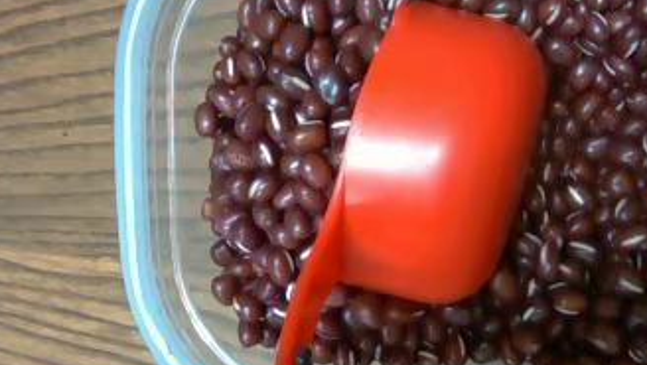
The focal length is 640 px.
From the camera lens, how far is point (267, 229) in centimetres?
14.6

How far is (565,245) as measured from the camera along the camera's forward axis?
13.4 cm

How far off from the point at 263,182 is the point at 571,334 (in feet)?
0.24

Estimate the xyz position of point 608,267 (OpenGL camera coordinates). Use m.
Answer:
(0.058, -0.017, -0.132)

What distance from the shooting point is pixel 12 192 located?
0.24 meters

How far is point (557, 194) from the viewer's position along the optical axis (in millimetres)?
134

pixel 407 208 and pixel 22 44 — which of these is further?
pixel 22 44

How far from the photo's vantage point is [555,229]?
0.13 m

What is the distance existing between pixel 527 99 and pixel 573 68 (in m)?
0.02

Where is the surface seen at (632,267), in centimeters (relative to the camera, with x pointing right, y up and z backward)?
(6.2, -1.7, -13.1)

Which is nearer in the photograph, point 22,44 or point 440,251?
point 440,251

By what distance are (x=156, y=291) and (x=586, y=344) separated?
92mm

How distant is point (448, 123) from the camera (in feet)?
0.39

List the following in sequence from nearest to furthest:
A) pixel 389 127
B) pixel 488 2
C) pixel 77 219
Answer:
pixel 389 127
pixel 488 2
pixel 77 219

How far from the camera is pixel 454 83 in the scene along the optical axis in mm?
121

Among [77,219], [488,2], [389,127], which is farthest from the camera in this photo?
[77,219]

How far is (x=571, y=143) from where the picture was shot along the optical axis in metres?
0.13

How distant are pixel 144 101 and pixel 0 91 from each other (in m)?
0.14

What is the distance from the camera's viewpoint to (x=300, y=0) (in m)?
0.14

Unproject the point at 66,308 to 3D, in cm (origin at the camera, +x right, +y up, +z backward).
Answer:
(-9.8, -4.8, -23.8)

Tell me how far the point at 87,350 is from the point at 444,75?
18.1cm

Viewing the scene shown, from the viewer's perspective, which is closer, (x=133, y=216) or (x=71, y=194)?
(x=133, y=216)
